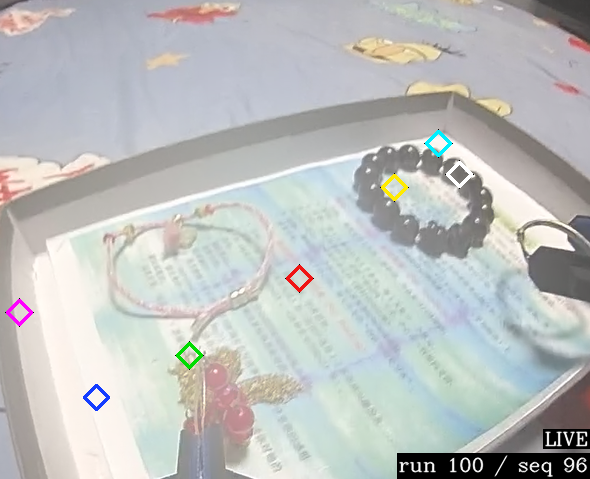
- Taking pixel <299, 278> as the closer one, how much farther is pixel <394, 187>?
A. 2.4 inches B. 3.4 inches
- A
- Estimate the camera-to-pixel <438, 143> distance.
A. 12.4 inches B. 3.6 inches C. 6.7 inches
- A
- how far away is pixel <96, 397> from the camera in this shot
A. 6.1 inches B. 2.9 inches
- A
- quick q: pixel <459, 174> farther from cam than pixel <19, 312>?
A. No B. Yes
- B
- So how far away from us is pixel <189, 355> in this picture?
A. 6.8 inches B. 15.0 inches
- A
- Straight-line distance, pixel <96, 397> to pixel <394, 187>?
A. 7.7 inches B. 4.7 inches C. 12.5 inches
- A
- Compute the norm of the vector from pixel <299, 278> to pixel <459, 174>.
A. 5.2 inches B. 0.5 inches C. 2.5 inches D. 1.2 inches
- A
